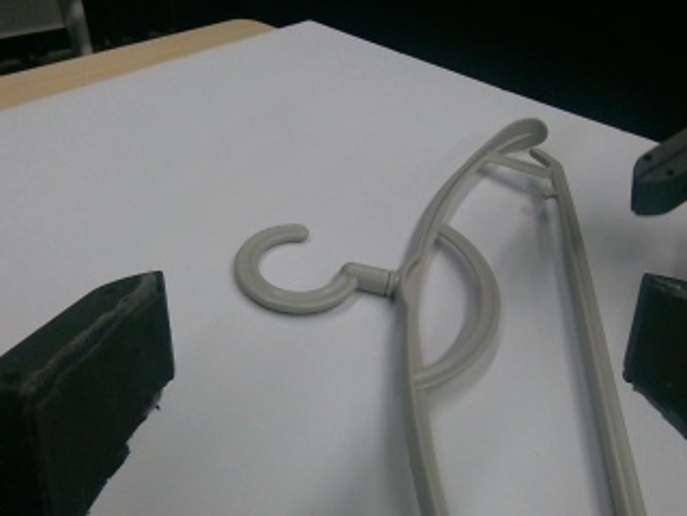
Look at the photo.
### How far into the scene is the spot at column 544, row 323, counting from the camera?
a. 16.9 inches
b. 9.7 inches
b.

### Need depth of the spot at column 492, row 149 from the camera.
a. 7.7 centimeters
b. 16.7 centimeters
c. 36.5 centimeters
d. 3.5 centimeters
c.

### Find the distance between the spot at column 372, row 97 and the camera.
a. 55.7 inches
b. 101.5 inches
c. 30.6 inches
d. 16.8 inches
d.

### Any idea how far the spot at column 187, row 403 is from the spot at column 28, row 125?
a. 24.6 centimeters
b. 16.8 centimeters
a.

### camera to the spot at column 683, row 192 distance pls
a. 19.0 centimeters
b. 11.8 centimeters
a.

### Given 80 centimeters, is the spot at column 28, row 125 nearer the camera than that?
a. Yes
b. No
a.

